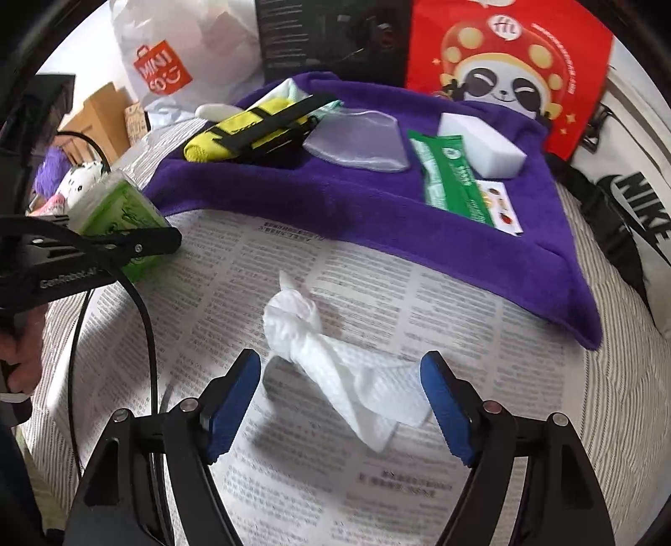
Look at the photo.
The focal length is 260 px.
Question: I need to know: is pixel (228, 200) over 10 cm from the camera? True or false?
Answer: True

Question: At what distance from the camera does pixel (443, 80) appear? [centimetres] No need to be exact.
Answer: I'd say 21 cm.

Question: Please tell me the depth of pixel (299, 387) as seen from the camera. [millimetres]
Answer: Roughly 118 mm.

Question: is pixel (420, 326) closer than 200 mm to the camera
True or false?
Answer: True

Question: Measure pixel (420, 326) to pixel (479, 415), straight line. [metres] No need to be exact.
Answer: Somewhere around 0.07 m.

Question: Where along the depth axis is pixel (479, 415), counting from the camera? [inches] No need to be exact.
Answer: Maybe 3 in.

